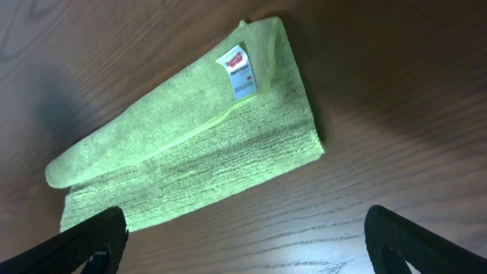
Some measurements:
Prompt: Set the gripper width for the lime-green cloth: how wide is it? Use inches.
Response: Approximately 4.5 in

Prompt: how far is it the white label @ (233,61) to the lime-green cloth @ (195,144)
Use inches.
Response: Approximately 3.1 in

